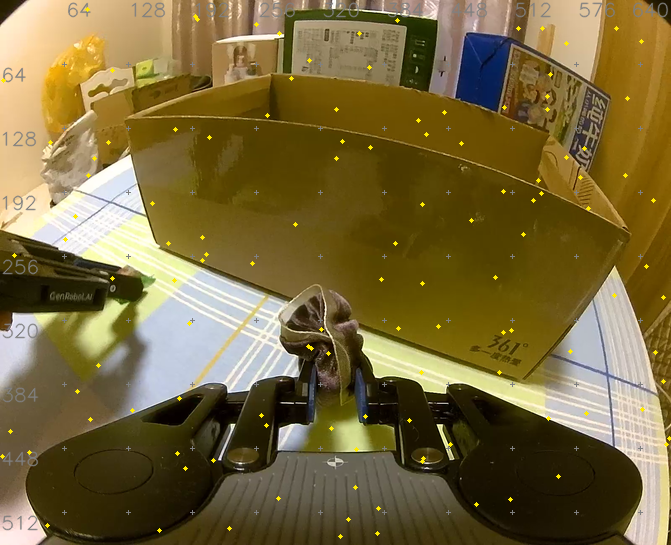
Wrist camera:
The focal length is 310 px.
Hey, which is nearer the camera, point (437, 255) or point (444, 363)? point (437, 255)
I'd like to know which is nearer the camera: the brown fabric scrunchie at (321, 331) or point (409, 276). the brown fabric scrunchie at (321, 331)
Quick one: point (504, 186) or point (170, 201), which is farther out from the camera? point (170, 201)
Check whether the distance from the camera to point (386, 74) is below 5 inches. nope
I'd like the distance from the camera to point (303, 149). 5.6 inches
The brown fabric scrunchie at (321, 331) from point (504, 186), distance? 4.0 inches
